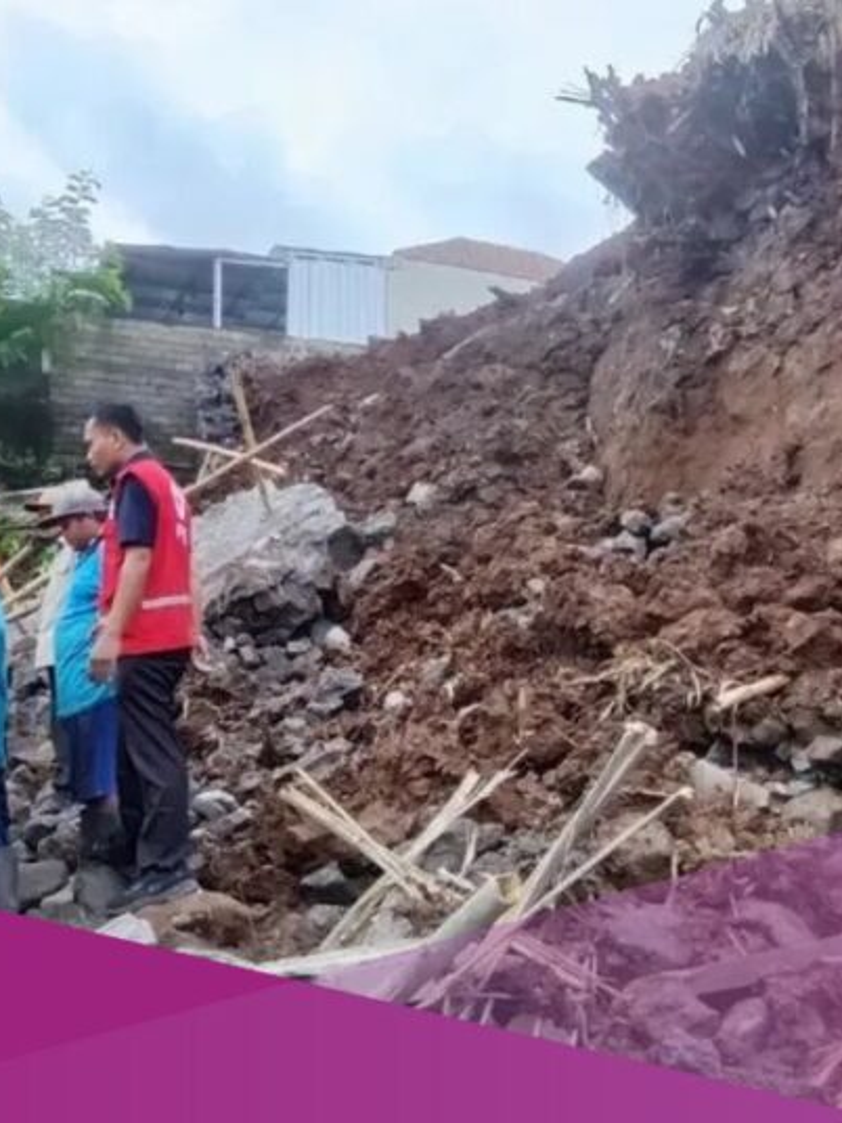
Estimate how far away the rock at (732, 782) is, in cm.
326.6
